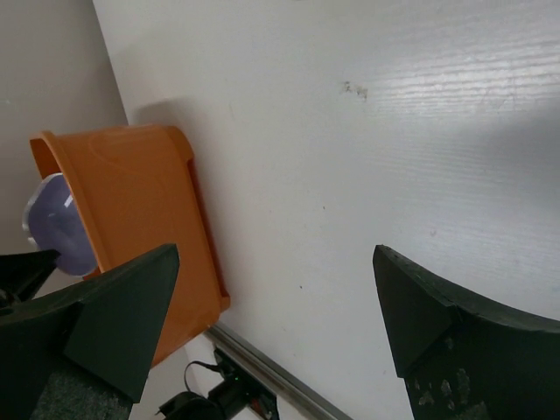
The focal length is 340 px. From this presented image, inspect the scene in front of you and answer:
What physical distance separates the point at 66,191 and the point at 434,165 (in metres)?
0.496

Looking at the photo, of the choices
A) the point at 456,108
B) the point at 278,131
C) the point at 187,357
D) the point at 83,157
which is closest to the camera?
the point at 456,108

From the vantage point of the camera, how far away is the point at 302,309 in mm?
418

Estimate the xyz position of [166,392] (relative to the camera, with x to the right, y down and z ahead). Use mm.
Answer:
(-313, 478, 880)

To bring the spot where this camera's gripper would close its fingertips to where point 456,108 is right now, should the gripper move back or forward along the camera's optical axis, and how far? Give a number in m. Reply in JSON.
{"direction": "forward", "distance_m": 0.061}

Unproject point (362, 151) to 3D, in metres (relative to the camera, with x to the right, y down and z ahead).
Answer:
(0.060, -0.044, 0.273)

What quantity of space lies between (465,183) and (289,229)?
201mm

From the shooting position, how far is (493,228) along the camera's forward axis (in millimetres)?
217

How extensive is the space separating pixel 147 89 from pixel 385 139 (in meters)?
0.432

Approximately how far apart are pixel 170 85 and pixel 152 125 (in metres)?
0.062

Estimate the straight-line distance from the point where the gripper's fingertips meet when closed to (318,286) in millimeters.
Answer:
241

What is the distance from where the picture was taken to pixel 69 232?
50.8 centimetres

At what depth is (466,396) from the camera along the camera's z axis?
7.3cm

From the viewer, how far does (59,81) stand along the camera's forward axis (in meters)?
0.636

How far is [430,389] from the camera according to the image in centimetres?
8.9

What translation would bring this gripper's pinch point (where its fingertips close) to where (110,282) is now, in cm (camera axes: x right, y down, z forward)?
(-4.4, 0.2, -5.2)

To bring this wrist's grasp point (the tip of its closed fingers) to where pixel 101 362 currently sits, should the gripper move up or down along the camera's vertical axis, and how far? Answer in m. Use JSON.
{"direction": "down", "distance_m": 0.021}

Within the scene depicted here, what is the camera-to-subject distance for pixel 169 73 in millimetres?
469

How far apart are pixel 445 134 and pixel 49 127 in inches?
27.38

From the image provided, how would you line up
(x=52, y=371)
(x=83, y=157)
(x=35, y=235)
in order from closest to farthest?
(x=52, y=371) < (x=83, y=157) < (x=35, y=235)

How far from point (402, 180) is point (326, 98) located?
92 mm

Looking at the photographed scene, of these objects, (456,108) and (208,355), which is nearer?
(456,108)

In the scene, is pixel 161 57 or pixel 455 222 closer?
pixel 455 222

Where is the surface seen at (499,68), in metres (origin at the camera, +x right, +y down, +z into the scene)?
(0.116, -0.076, 0.187)

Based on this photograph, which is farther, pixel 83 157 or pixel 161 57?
pixel 161 57

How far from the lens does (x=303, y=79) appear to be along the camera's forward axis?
29.5 centimetres

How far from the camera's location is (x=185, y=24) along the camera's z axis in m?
0.401
